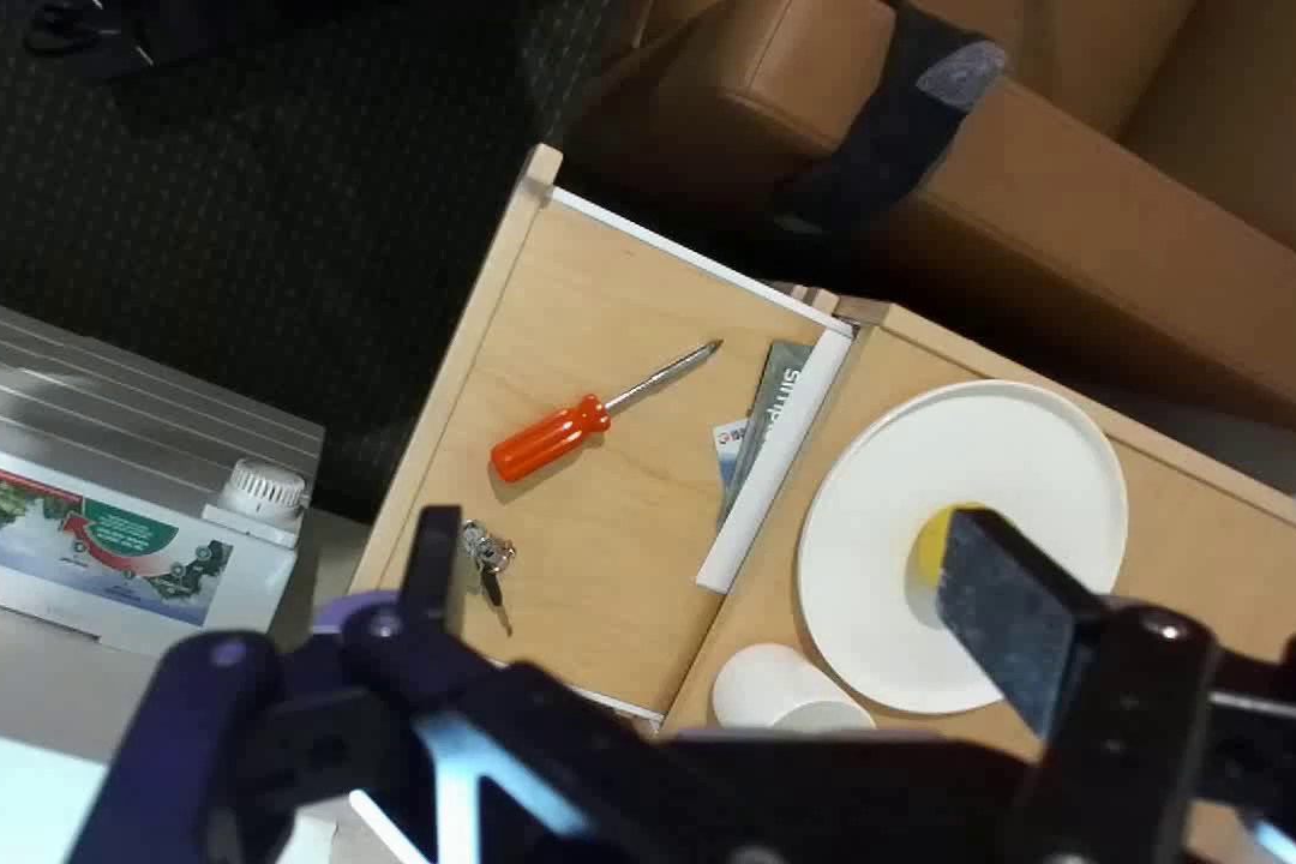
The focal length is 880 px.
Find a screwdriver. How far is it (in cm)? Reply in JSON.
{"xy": [562, 430], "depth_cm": 61.7}
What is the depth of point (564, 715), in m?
0.090
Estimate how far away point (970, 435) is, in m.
0.693
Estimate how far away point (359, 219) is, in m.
1.249
